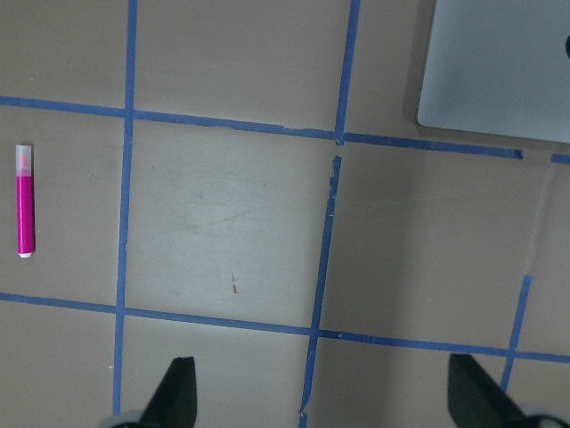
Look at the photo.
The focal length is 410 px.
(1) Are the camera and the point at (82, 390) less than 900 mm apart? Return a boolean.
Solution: True
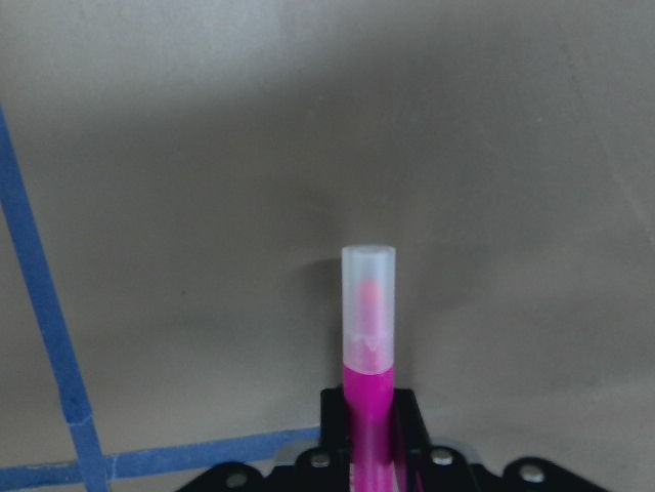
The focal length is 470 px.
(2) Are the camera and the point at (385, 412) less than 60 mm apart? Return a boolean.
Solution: False
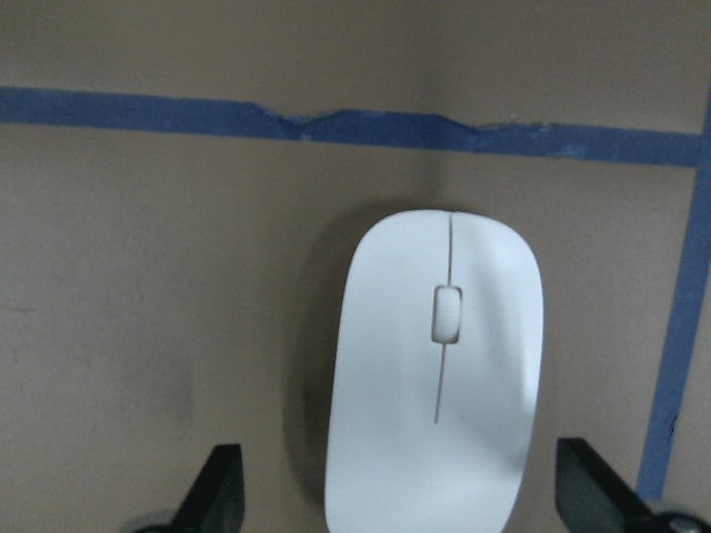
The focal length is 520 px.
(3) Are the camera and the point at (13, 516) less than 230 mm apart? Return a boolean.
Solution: True
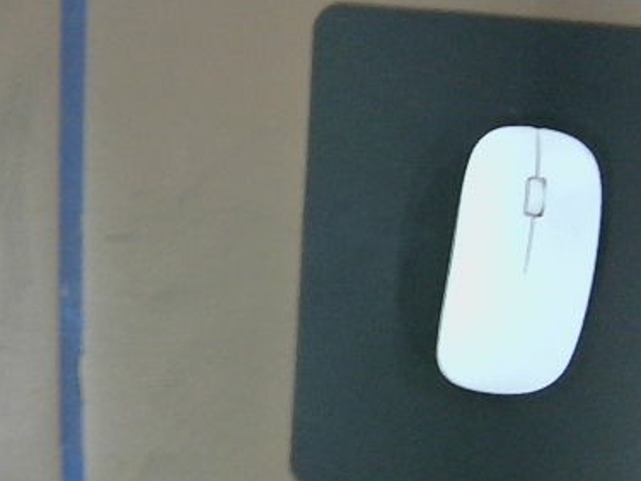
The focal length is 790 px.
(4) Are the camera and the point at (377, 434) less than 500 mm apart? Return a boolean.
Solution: True
